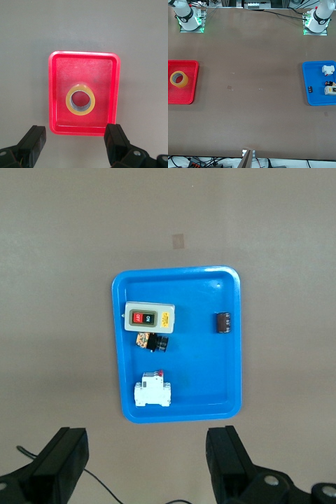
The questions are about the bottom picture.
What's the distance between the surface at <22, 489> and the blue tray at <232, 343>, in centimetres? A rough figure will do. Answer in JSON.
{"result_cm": 52}

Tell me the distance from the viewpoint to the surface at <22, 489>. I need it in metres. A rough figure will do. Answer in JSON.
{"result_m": 0.11}

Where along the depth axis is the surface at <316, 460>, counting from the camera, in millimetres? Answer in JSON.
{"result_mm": 658}

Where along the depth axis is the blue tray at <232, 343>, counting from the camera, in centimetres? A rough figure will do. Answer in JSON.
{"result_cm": 59}

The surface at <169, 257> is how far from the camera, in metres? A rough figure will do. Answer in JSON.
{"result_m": 0.57}

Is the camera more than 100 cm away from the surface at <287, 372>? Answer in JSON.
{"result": false}

